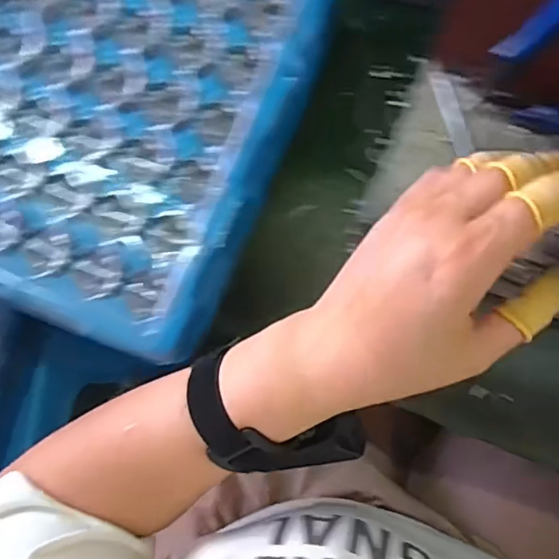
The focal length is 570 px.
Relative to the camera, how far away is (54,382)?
2.337 feet

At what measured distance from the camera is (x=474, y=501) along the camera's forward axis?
1.651 ft

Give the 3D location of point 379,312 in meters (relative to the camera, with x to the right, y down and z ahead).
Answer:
(0.041, 0.016, 0.236)

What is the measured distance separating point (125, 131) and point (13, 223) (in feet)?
0.308

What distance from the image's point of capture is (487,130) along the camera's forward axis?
347 mm

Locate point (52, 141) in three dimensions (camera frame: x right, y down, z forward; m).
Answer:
(-0.149, -0.085, 0.387)

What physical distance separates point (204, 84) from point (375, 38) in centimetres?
12.3

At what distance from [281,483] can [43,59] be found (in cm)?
37.8

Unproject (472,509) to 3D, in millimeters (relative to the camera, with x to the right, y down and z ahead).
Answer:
(178, 216, 498)

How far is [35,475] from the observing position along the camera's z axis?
0.958 feet

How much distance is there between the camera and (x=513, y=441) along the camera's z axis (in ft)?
1.169

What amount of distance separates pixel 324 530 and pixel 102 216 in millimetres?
240

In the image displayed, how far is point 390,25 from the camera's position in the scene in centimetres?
41.7

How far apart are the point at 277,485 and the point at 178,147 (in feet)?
0.989

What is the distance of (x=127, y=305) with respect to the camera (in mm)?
364

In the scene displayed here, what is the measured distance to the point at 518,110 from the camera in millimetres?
333

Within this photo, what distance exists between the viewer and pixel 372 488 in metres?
0.493

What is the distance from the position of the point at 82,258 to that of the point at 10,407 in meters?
0.394
